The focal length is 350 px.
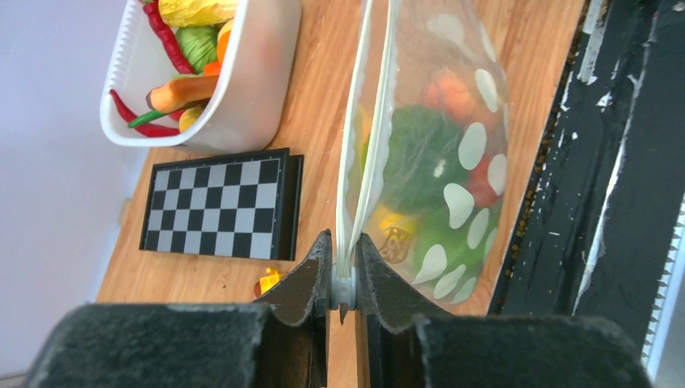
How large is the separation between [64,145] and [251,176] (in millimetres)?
391

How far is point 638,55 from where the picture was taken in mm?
346

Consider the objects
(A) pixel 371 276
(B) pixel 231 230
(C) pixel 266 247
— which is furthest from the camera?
(B) pixel 231 230

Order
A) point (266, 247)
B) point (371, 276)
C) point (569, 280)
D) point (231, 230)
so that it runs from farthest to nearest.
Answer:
point (231, 230), point (266, 247), point (569, 280), point (371, 276)

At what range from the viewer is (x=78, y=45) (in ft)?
1.985

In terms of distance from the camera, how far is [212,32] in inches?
22.80

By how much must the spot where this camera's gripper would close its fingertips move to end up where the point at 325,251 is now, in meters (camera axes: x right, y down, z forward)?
(-0.006, 0.001, -0.034)

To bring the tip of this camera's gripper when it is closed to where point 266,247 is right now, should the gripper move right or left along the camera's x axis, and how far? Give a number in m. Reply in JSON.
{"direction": "left", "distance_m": 0.112}

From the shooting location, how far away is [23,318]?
2.084 ft

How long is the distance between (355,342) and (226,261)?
0.540m

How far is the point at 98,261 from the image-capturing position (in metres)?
0.717

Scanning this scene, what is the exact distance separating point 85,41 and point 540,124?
740 millimetres

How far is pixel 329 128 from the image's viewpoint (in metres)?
0.512

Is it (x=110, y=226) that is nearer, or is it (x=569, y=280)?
(x=569, y=280)

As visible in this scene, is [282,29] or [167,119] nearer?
[282,29]

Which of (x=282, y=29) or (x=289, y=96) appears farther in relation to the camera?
(x=289, y=96)

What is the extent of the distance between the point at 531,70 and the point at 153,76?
583 mm

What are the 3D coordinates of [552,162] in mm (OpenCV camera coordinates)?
(215, -36, 366)

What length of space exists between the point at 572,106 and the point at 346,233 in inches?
13.88

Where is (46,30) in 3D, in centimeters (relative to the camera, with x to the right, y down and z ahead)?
(-49.6, -27.4, 56.7)

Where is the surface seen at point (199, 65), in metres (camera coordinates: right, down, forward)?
(-0.246, -0.217, 0.571)

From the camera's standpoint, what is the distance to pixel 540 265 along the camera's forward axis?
0.353m

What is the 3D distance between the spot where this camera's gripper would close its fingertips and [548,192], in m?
0.300

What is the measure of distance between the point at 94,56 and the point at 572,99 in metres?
0.763

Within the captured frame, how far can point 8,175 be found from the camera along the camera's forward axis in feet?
1.876

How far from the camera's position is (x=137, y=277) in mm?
662

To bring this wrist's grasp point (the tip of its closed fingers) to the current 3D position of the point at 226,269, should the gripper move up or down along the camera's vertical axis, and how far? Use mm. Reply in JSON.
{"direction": "down", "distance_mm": 98}
